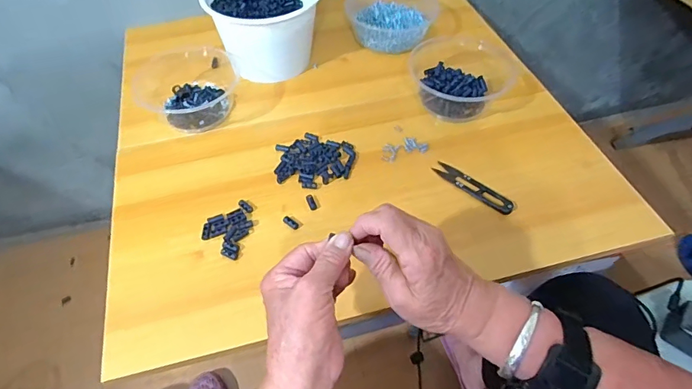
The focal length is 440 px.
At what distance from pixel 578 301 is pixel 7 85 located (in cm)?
90.8

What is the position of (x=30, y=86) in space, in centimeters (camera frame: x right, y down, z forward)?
(-54.6, -18.6, 73.1)

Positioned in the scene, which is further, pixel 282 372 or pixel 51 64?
pixel 51 64

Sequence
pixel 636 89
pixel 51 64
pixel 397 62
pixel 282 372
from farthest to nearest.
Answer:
pixel 636 89
pixel 51 64
pixel 397 62
pixel 282 372

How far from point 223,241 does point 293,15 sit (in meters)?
0.319

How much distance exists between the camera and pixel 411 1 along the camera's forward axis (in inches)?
26.52

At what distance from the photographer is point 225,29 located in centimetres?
57.6

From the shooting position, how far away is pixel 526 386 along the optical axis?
1.087 ft

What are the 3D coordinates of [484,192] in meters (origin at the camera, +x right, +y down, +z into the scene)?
(0.155, -0.002, 0.500)

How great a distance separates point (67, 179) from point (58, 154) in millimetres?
64

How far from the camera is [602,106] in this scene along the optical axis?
111.2 cm

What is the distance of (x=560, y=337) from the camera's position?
1.042 ft

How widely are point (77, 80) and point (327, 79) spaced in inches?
18.02

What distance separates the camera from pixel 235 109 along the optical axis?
594 mm

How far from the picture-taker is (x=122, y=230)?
457 mm

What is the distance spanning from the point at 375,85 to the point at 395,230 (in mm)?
363

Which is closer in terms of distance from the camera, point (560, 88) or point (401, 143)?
point (401, 143)

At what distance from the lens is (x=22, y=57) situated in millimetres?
692

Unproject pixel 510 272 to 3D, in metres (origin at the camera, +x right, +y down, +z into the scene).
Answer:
(0.164, 0.078, 0.449)

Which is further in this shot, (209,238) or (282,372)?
(209,238)

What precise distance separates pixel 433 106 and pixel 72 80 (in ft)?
2.042

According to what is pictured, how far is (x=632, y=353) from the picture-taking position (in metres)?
0.316

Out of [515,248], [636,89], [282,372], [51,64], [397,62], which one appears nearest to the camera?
[282,372]
